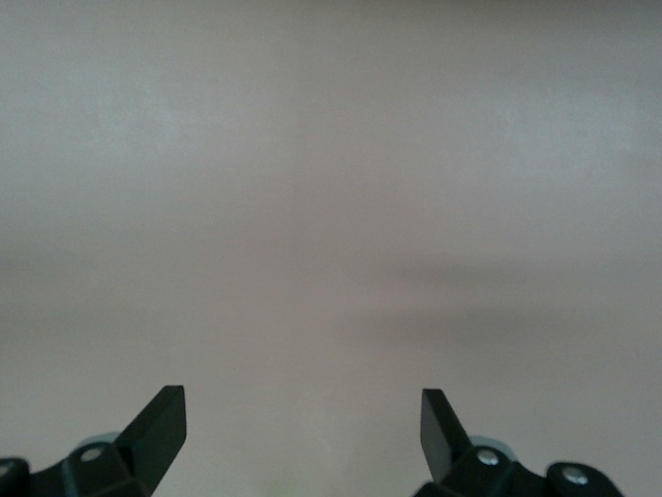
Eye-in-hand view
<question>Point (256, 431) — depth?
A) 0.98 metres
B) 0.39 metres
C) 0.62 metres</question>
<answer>C</answer>
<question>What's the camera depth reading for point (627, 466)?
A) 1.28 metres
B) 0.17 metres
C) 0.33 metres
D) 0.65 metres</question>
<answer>D</answer>
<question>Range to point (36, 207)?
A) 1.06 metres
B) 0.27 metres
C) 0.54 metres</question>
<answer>C</answer>
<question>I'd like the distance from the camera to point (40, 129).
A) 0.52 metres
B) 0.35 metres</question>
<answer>A</answer>
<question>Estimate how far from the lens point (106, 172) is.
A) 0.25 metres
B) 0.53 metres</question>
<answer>B</answer>
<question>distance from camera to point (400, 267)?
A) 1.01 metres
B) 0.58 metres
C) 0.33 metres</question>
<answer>B</answer>
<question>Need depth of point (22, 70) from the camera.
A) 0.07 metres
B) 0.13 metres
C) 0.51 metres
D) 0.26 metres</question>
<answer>C</answer>
